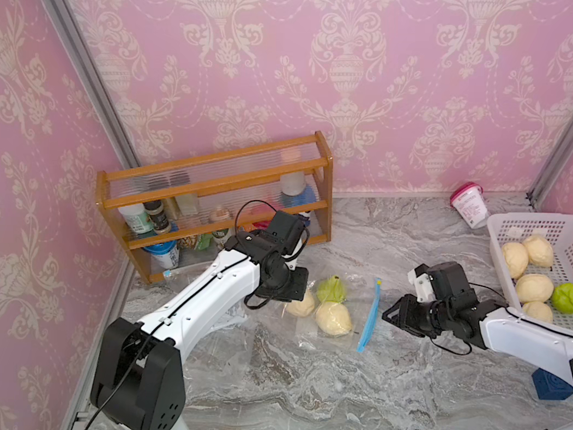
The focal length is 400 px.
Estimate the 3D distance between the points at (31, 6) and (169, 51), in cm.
25.6
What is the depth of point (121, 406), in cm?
46.3
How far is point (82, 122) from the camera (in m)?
0.93
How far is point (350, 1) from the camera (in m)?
0.84
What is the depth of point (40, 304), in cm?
80.3
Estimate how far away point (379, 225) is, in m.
1.16
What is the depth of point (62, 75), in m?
0.88
